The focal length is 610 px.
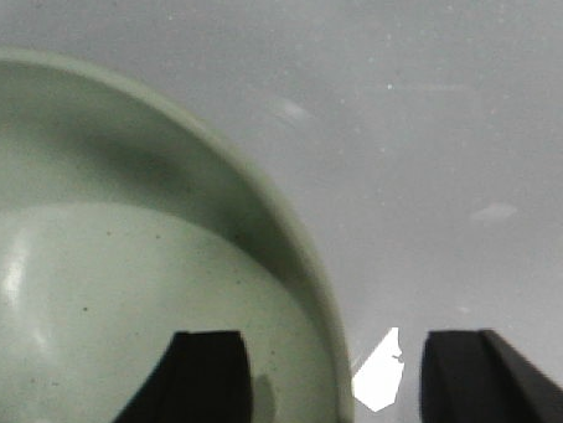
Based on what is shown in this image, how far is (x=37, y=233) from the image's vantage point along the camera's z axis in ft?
0.570

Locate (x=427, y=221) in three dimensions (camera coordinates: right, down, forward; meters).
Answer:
(0.040, 0.003, 0.164)

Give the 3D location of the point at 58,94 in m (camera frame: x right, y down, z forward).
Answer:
(-0.047, -0.025, 0.134)

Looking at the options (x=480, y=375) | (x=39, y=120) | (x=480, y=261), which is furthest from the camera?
(x=480, y=261)

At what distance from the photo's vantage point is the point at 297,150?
0.168 m

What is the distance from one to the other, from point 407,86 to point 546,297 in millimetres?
68

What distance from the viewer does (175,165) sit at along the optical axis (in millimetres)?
155

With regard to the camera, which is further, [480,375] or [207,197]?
[207,197]

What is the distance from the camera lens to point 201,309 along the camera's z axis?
0.565ft

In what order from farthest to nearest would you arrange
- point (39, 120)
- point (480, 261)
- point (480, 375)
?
point (480, 261) → point (39, 120) → point (480, 375)

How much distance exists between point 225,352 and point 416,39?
98mm

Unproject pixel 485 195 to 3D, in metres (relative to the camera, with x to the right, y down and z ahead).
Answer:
(0.054, -0.004, 0.160)

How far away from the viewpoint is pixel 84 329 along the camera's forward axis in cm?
17.9

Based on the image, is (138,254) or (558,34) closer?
(558,34)

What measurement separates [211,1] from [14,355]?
111 millimetres

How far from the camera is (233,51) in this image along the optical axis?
0.167 meters

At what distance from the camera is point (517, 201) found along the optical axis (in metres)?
0.159

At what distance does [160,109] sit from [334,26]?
0.052 metres

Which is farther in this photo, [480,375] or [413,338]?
[413,338]

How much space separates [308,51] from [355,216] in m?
0.046

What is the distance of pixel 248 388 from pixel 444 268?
80 millimetres

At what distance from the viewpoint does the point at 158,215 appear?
17.0 centimetres

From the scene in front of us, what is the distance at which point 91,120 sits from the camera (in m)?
0.142
